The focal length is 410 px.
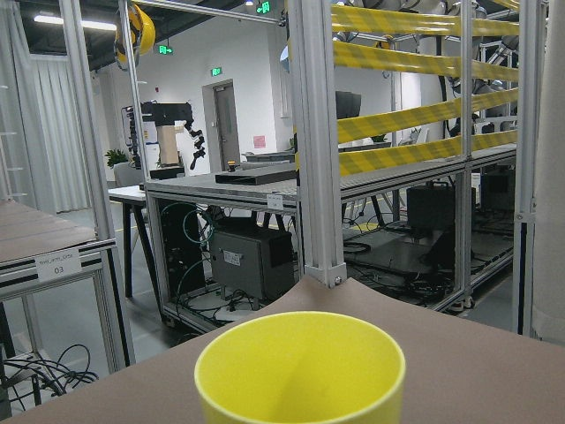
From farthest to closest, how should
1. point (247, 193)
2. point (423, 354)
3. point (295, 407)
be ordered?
point (247, 193) → point (423, 354) → point (295, 407)

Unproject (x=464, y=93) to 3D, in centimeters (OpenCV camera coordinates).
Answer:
(90.8, -60.1, 204.0)

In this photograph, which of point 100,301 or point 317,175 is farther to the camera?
point 100,301

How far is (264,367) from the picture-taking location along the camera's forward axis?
0.617 ft

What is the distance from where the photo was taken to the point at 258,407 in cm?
18.3

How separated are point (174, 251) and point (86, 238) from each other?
1457 mm

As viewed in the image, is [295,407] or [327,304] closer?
[295,407]

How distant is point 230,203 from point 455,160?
1127mm

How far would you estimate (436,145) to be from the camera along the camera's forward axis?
77.21 inches

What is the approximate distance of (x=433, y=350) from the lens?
0.32 metres

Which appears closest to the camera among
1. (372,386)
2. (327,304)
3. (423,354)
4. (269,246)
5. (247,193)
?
(372,386)

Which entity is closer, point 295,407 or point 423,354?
point 295,407

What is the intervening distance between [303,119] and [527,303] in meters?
0.74

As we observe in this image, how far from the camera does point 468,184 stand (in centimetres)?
212.6

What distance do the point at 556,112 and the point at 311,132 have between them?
600 millimetres

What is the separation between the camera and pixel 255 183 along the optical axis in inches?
68.10

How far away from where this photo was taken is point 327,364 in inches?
7.43

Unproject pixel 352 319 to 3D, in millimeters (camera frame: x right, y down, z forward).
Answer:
(31, 47, 182)

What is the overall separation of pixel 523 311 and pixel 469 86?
58.51 inches

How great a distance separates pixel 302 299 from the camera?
0.41 meters

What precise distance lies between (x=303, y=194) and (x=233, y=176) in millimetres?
1442

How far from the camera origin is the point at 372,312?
0.39 meters

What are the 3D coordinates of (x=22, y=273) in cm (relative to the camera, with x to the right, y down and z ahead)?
(-50.1, 11.5, 78.7)
